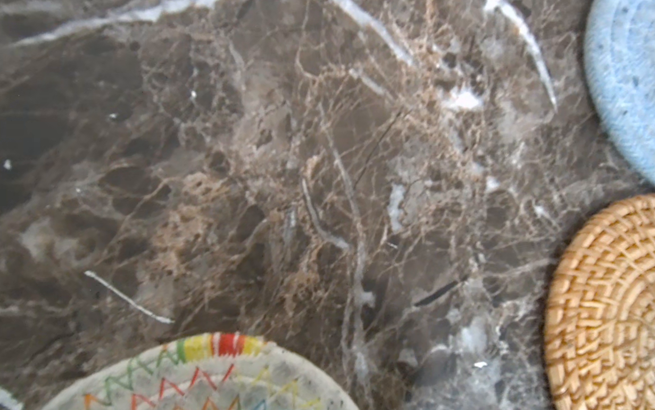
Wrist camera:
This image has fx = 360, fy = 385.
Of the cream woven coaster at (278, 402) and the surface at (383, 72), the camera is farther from the surface at (383, 72).
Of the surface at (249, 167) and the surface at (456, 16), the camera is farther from the surface at (456, 16).
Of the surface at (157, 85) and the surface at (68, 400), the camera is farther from the surface at (157, 85).
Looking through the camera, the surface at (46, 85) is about 115 millimeters away.
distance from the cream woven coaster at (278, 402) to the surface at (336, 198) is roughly 61 millimeters
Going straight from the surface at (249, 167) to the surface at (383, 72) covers 57 millimeters.
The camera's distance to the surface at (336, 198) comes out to 120 millimeters.
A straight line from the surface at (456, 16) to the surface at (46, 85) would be 140 millimeters long.
